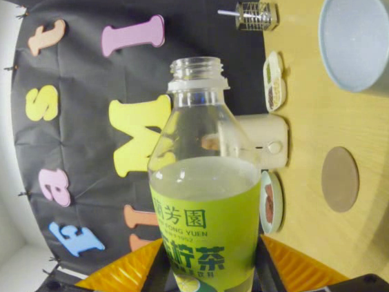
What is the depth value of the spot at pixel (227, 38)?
71.2 centimetres
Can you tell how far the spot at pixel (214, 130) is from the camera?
9.6 centimetres
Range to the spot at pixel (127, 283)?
7.7 centimetres
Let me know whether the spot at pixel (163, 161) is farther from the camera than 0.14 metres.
Nope
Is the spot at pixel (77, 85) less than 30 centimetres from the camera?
Nope
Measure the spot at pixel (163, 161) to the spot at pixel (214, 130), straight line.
2.7 centimetres
